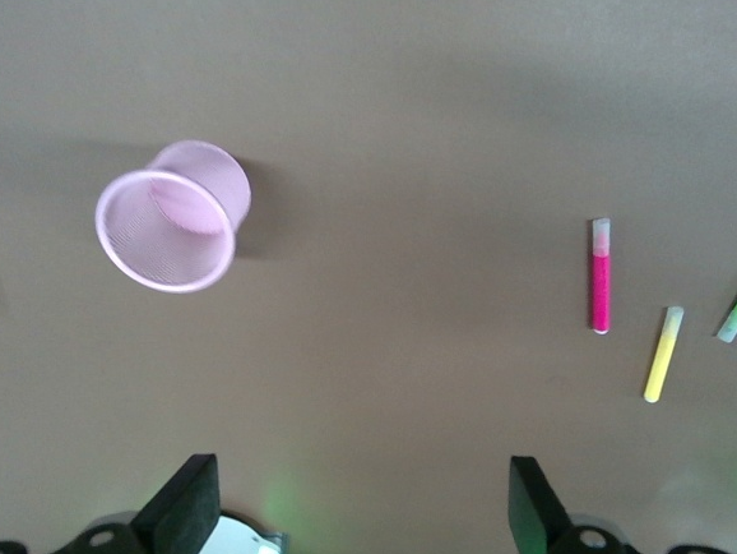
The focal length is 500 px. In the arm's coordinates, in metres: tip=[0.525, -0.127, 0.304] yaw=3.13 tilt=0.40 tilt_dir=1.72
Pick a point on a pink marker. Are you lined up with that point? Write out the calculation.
Pink marker: at (602, 224)
Where the gripper would land: (358, 208)
Offset right in the picture ≈ 0.229 m
Offset up in the picture ≈ -0.022 m
Picture right, in the arm's axes = (cos(yaw), sin(yaw)) = (cos(3.13), sin(3.13)) = (-1.000, 0.012)
Picture up, in the arm's axes = (-sin(yaw), cos(yaw)) = (-0.012, -1.000)
Move = offset right * picture right + offset up * picture up = 0.229 * (-1.000, 0.012) + (-0.022) * (-0.012, -1.000) = (-0.229, 0.025) m
New position = tip + move = (0.525, -0.127) + (-0.229, 0.025) = (0.296, -0.102) m
Length of the move = sqrt((-0.229)^2 + 0.025^2) = 0.230 m
Lined up (within 0.02 m)? 0.230 >= 0.02, so no
